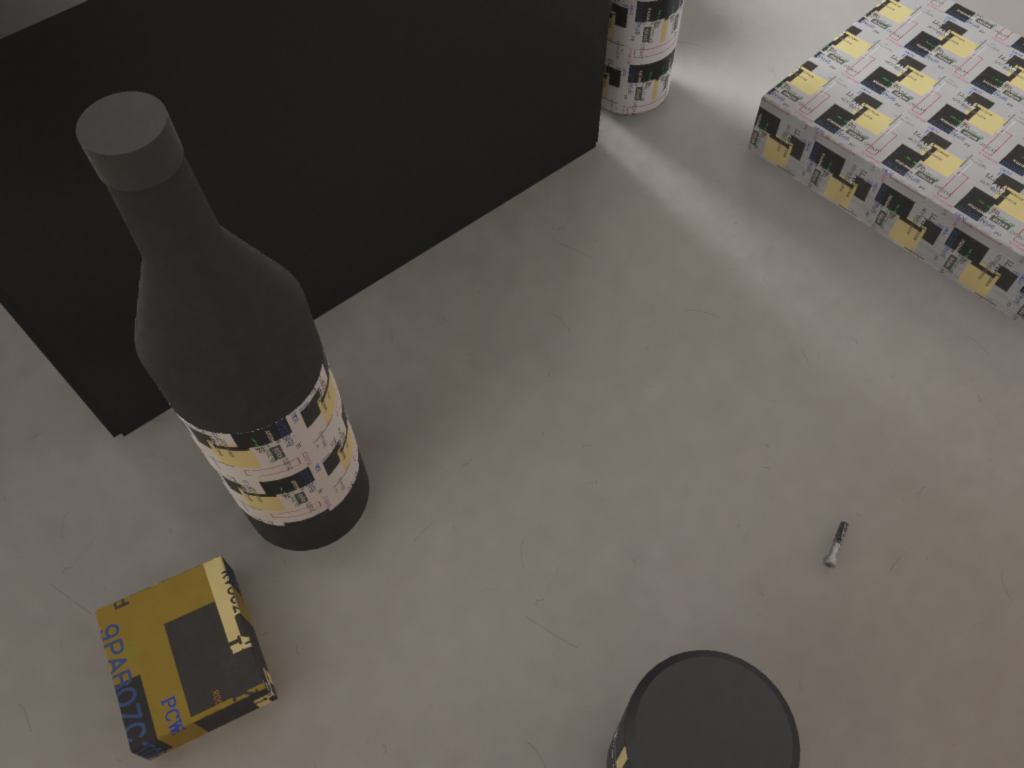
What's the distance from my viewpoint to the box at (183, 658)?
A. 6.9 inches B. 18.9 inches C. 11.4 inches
B
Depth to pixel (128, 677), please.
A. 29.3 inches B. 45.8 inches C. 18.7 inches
C
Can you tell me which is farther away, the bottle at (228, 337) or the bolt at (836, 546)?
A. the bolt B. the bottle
A
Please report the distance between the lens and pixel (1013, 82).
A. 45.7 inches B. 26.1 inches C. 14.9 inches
B
